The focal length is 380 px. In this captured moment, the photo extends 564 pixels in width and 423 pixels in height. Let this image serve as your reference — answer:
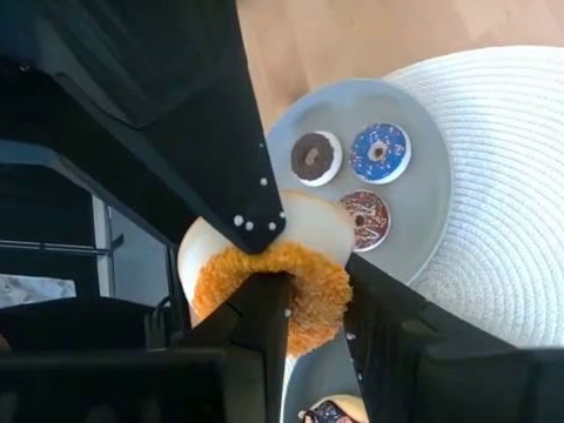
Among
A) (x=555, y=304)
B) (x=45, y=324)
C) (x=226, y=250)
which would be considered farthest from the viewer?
(x=45, y=324)

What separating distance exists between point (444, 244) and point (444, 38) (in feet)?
0.543

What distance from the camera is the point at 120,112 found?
0.222 feet

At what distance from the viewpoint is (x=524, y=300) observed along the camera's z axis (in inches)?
9.64

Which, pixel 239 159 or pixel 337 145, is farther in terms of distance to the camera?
pixel 337 145

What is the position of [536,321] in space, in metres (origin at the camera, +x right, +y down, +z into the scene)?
(0.160, 0.069, 0.240)

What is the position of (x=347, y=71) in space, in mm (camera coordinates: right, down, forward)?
(62, -133, 361)

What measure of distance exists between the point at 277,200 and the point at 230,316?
29 millimetres

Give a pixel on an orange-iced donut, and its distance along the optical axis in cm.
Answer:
(319, 299), 9.5 cm

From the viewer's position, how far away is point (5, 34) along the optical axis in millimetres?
67

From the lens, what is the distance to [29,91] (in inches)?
4.15

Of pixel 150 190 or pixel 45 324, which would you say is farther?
pixel 45 324

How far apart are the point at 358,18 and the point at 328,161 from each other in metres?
0.147

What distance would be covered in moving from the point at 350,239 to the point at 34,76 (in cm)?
9.9

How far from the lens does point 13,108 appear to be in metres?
0.103

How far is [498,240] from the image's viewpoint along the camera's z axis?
10.19 inches

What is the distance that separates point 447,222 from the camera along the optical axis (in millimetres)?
274

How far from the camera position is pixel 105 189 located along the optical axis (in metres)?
0.105

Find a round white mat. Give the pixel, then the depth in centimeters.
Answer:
(538,176), 24.9 centimeters
